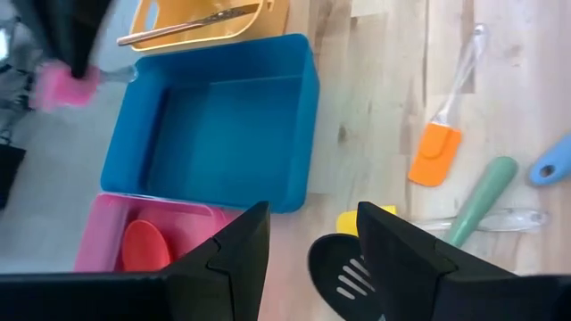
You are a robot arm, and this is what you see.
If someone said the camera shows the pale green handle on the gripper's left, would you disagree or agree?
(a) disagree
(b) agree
(a)
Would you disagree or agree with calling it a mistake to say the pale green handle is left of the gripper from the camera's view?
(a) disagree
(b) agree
(b)
